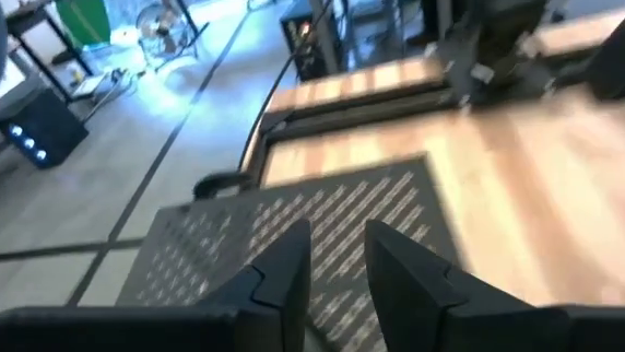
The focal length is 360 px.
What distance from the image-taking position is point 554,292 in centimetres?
30.8

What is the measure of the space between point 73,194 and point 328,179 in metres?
2.766

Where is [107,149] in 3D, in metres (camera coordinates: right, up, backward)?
(-1.666, 0.218, -2.837)

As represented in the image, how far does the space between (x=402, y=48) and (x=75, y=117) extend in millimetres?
2867

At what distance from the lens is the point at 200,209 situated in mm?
289

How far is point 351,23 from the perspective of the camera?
266.4 centimetres

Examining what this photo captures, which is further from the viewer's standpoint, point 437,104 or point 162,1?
point 162,1

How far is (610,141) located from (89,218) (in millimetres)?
2483

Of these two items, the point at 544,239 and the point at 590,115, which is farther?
the point at 590,115

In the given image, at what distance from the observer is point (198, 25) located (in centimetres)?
440.8

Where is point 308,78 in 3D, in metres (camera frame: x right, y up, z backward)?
(-0.026, 0.653, -2.367)

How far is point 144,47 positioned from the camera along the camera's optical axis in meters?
3.780

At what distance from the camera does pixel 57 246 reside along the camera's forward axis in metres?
2.044

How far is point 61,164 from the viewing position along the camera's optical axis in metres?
2.892

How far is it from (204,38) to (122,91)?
1.166 metres

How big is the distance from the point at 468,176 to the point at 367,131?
0.177 m

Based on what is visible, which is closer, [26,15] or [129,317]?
[129,317]

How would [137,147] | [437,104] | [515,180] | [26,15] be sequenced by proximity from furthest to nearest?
[26,15] > [137,147] > [437,104] > [515,180]

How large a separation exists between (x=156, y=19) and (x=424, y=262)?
172.56 inches

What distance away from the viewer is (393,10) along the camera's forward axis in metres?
2.637

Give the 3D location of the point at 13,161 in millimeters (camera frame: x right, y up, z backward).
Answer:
(-2816, 139, -3256)

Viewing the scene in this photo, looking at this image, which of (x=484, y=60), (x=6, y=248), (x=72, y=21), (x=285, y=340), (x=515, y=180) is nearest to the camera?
(x=285, y=340)

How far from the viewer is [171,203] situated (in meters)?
2.028
